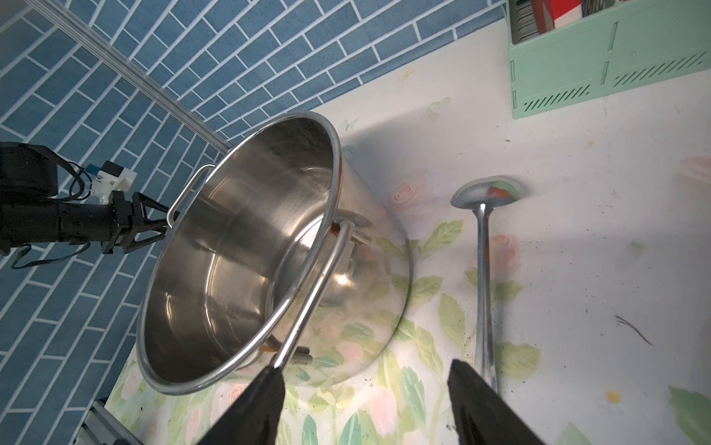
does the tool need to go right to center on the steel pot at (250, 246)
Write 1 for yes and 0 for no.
0

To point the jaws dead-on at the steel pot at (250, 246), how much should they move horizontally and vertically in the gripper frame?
Left by 0.170 m and down by 0.105 m

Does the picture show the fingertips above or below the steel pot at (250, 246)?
Below

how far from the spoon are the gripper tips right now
Around 0.247 m

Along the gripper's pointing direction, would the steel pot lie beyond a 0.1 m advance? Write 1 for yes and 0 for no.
1

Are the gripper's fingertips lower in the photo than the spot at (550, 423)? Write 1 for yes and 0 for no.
0

